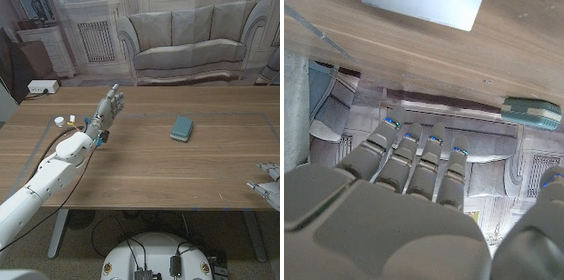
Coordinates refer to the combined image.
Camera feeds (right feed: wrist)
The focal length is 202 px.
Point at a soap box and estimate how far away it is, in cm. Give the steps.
Pixel: (531, 112)
Edges: (503, 106), (561, 118)
Span in the image = √((561 - 503)² + (118 - 106)²) = 59 px
Real span ≈ 13.0 cm
Distance = focal length · real span / span in the image = 202 · 13.0 / 59 = 44.5 cm
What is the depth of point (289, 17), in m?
0.246
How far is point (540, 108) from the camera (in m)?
0.412
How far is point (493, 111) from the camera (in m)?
0.874
